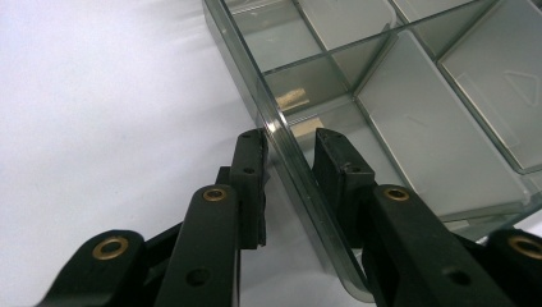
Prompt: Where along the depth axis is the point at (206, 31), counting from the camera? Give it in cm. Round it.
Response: approximately 13 cm

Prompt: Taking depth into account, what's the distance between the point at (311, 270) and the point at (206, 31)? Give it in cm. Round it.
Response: approximately 12 cm

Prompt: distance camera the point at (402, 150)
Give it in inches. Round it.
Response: approximately 4 in

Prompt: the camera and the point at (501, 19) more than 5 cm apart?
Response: yes

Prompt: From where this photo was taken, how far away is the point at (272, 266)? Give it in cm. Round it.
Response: approximately 10 cm

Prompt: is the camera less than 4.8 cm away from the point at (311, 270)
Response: no

